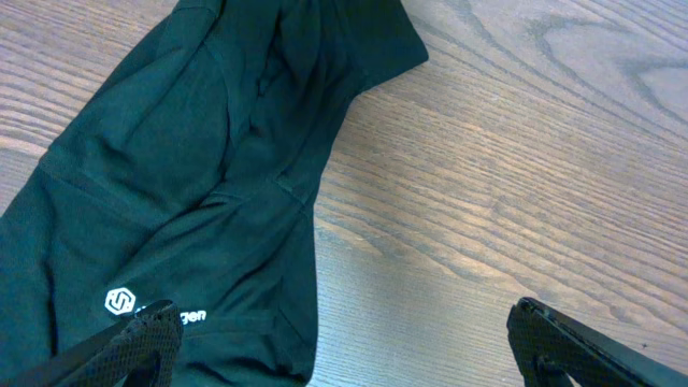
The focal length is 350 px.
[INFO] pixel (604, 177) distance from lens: 13.8 inches
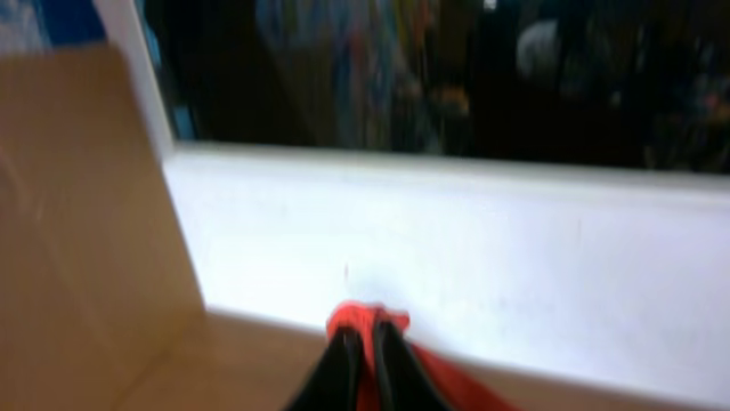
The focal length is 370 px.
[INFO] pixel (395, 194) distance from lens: 23.3 inches
